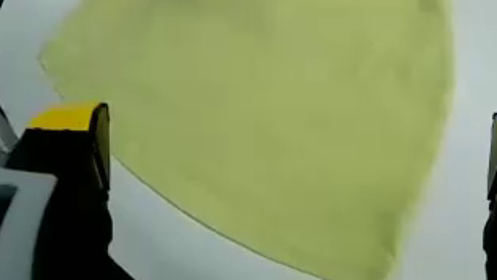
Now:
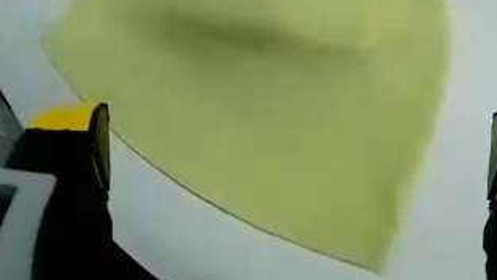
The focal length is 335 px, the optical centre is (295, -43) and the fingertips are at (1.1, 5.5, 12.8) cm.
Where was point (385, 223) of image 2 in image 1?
[383, 252]
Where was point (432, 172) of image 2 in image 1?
[434, 197]
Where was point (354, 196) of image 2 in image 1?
[353, 222]
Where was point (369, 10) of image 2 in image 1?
[372, 26]
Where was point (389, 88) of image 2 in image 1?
[391, 109]
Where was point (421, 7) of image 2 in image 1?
[425, 24]
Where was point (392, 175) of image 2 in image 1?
[393, 203]
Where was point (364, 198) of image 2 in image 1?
[363, 224]
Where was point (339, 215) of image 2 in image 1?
[336, 241]
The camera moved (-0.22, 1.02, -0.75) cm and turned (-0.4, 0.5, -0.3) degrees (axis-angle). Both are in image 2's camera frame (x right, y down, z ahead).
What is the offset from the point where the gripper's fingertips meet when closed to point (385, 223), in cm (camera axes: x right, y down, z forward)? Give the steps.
Match in image 1: (383, 252)
Lens distortion: too large to triangulate
Depth: about 14.1 cm
Right of the camera: about 5.1 cm
Down from the camera: about 15.1 cm
From the fingertips = (right, down, depth) - fingertips = (5.1, 15.1, 14.1) - (1.1, 5.5, 12.8) = (4.0, 9.6, 1.3) cm
Between the fingers? no
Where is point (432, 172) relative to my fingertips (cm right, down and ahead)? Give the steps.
Match in image 1: (434, 197)
Lens distortion: too large to triangulate
Depth: about 15.6 cm
Right of the camera: about 8.1 cm
Down from the camera: about 12.7 cm
From the fingertips = (right, down, depth) - fingertips = (8.1, 12.7, 15.6) - (1.1, 5.5, 12.8) = (7.0, 7.2, 2.8) cm
Between the fingers? no
